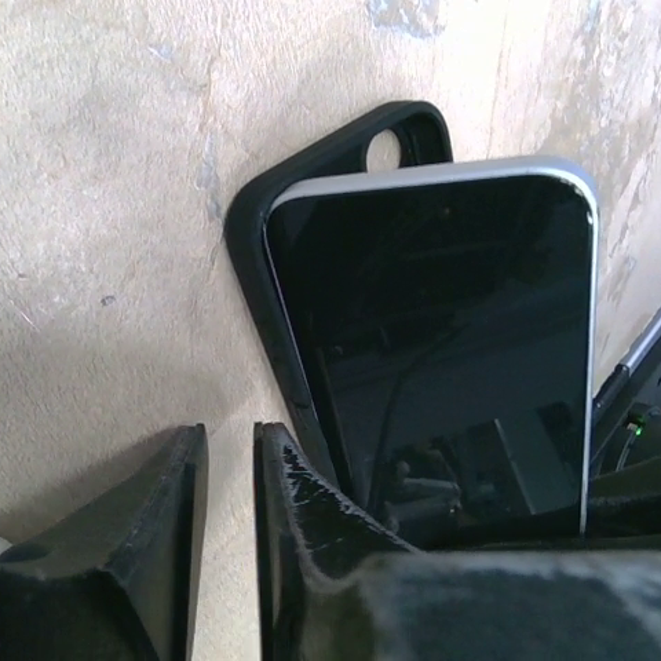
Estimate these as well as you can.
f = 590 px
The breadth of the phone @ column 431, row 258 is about 7.2cm.
